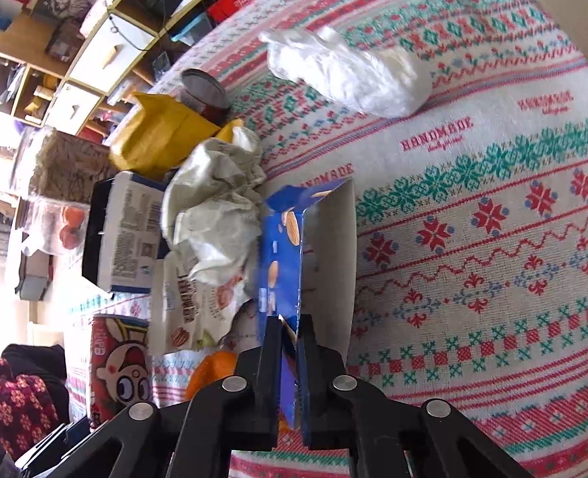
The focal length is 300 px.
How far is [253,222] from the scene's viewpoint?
16.7 centimetres

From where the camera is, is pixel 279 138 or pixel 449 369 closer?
pixel 449 369

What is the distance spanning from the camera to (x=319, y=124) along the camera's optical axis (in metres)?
0.178

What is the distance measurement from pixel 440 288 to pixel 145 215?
0.194 meters

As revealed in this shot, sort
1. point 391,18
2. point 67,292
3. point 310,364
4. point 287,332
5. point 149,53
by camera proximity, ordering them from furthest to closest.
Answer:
point 149,53 → point 67,292 → point 391,18 → point 287,332 → point 310,364

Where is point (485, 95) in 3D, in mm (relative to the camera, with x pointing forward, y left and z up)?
(122, -100, 75)

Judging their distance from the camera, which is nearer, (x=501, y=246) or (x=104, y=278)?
(x=501, y=246)

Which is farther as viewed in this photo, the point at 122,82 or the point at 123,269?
the point at 122,82

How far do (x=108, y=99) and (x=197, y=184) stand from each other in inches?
49.97

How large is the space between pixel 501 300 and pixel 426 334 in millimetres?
38

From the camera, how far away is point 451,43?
134 mm

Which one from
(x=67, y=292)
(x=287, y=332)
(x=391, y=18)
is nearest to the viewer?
(x=287, y=332)

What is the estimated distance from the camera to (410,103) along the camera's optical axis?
0.130 metres

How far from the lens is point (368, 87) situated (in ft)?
0.421

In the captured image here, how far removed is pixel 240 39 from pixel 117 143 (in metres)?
0.154

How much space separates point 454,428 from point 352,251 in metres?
0.091

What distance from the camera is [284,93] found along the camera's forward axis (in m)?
0.200

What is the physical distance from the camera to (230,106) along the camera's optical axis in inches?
9.14

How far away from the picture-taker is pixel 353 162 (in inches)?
6.33

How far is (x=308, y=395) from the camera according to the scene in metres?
0.063

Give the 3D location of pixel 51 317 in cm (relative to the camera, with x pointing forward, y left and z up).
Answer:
(152.0, 166.0, -53.4)

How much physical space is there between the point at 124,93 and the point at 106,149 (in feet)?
3.326

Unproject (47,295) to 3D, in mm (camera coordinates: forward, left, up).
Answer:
(1651, 1822, -408)
